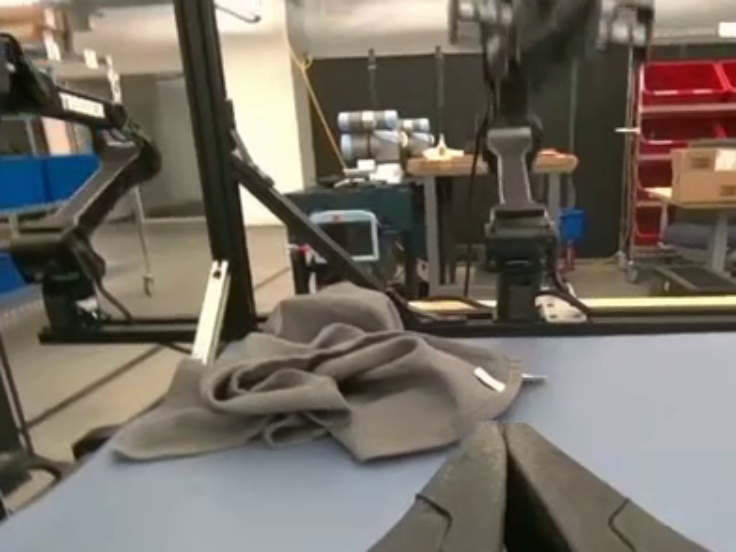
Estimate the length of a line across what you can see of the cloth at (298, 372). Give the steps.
True size ≈ 32.9 cm
Opposite edges: (178, 371), (521, 374)
Size in pixels = √((521 − 178)² + (374 − 371)²) = 343 px
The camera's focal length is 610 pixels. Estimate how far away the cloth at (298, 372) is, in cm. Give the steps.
Distance = focal length × true size / size in pixels = 610 × 32.9 / 343 = 58.5 cm
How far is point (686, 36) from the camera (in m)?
3.722
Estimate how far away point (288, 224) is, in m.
0.746
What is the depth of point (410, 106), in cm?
443.6
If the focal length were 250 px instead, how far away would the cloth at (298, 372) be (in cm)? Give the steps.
Distance = focal length × true size / size in pixels = 250 × 32.9 / 343 = 24.0 cm
